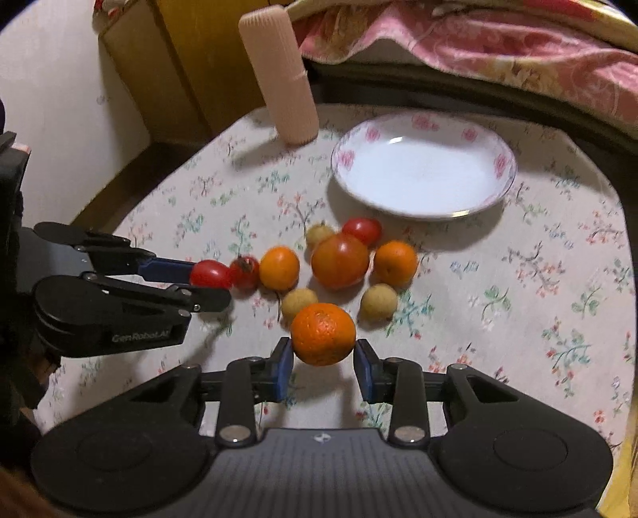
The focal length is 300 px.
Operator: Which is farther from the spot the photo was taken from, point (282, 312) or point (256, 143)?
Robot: point (256, 143)
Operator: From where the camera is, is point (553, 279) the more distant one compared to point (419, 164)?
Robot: Nope
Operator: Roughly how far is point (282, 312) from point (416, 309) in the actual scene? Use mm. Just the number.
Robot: 98
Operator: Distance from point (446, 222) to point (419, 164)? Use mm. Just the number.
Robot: 83
